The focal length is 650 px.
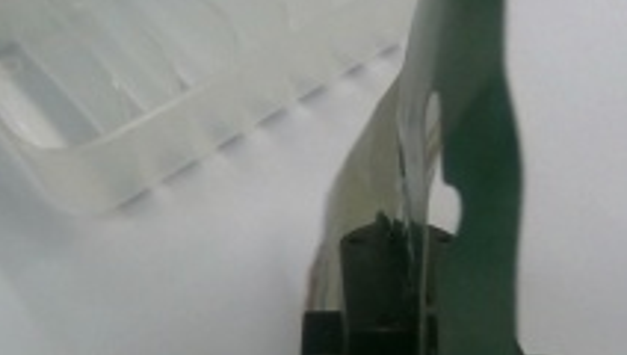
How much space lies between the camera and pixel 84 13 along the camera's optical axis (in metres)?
0.347

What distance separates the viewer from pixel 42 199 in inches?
10.93

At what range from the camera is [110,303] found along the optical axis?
9.75 inches

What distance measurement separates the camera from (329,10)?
27.2 centimetres

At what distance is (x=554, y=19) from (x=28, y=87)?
27.6 centimetres

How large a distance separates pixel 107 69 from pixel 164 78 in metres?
0.028

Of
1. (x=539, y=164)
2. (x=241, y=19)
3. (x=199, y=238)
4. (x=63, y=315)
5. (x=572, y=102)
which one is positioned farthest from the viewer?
(x=241, y=19)

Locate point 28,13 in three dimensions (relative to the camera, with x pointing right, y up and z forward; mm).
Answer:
(-142, 81, 335)

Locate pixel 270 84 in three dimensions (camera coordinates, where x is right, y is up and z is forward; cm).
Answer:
(-1.8, 3.9, 28.0)

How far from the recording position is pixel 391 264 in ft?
0.322

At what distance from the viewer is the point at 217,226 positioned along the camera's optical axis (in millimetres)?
270

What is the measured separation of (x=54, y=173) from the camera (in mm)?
239

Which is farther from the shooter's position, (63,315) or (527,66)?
(527,66)

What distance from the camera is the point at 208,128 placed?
273mm

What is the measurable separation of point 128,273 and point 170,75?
4.29 inches

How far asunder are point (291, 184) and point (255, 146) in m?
0.027

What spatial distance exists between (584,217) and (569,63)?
9.9 cm

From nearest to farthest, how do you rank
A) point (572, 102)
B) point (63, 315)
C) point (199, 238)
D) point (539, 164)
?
point (63, 315), point (199, 238), point (539, 164), point (572, 102)

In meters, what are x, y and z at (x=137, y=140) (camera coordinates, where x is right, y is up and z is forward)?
(-0.065, 0.013, 0.245)

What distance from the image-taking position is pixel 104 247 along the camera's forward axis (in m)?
0.263

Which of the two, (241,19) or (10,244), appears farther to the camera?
(241,19)

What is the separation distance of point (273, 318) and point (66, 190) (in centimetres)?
9.3

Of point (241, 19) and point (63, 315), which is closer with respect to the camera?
point (63, 315)
